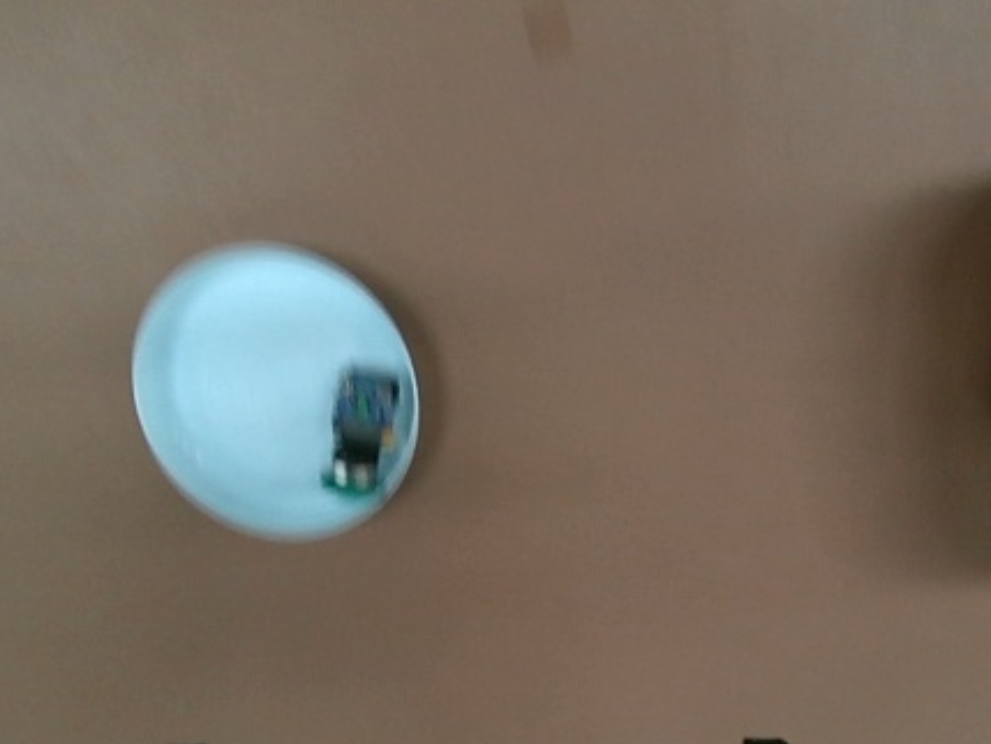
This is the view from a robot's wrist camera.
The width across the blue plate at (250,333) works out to 18.3 centimetres.
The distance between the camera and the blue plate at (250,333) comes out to 56.8 centimetres.
